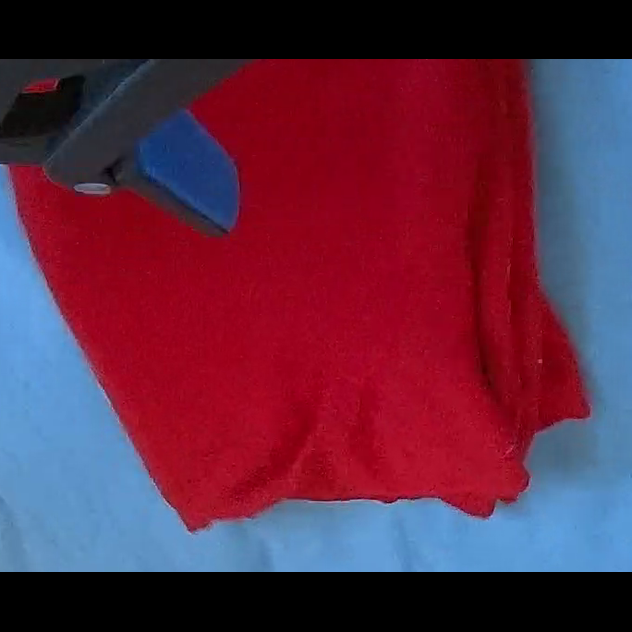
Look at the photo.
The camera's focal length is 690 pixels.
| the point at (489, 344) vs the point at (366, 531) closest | point at (489, 344) |
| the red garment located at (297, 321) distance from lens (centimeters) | 28.1 |
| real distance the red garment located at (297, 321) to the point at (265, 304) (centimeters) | 1.5 |
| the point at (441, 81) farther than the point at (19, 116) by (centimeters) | 11.9 |
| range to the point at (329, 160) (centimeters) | 23.8 |
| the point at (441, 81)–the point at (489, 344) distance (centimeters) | 10.4 |
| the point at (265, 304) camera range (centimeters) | 28.1 |
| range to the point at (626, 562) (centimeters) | 32.1 |
